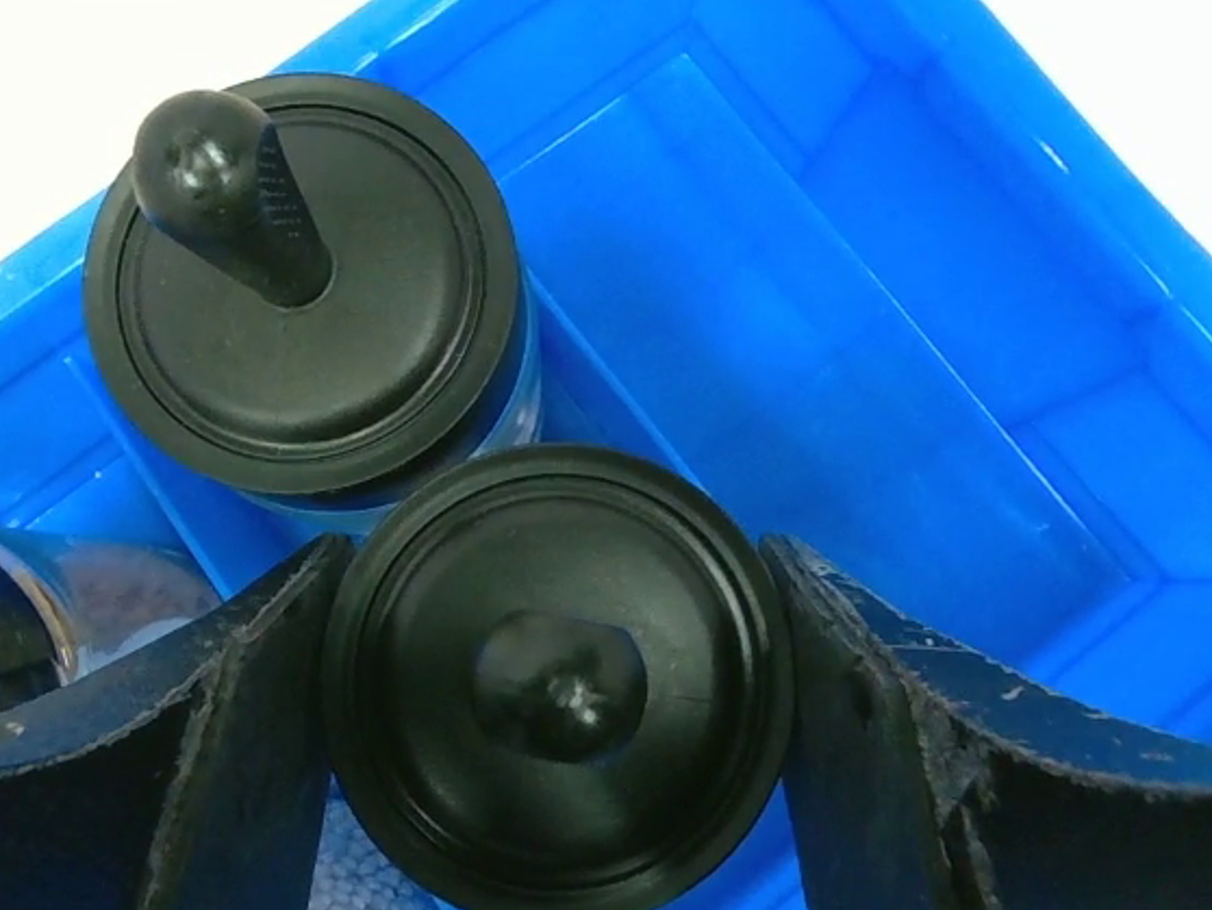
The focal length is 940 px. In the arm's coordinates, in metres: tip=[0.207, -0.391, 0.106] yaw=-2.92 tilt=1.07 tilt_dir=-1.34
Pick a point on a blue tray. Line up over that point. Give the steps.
Blue tray: at (889, 318)
Where the gripper would land: (556, 560)
Gap right in the picture ≈ 0.085 m
Gap up in the picture ≈ 0.068 m
Picture right, in the arm's axes = (cos(yaw), sin(yaw)) = (cos(-2.92), sin(-2.92)) = (-0.976, -0.220)
Picture up, in the arm's axes = (-sin(yaw), cos(yaw)) = (0.220, -0.976)
Move = gap right × picture right + gap up × picture up = 0.085 × (-0.976, -0.220) + 0.068 × (0.220, -0.976) = (-0.068, -0.085) m
Target = tip + move = (0.207, -0.391) + (-0.068, -0.085) = (0.139, -0.476) m
Distance to move = √((-0.068)² + (-0.085)²) = 0.109 m
Lined up already (within 0.02 m)? 0.109 ≥ 0.02, so no
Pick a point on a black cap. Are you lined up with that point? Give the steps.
Black cap: at (557, 643)
Where the gripper would land: (556, 560)
Gap right in the picture ≈ 0.000 m
Gap up in the picture ≈ -0.012 m
Picture right, in the arm's axes = (cos(yaw), sin(yaw)) = (cos(-2.92), sin(-2.92)) = (-0.976, -0.220)
Picture up, in the arm's axes = (-sin(yaw), cos(yaw)) = (0.220, -0.976)
Move = gap right × picture right + gap up × picture up = 0.000 × (-0.976, -0.220) + (-0.012) × (0.220, -0.976) = (-0.003, 0.012) m
Target = tip + move = (0.207, -0.391) + (-0.003, 0.012) = (0.204, -0.379) m
Distance to move = √((-0.003)² + 0.012²) = 0.012 m
Lined up (within 0.02 m)? 0.012 < 0.02, so yes
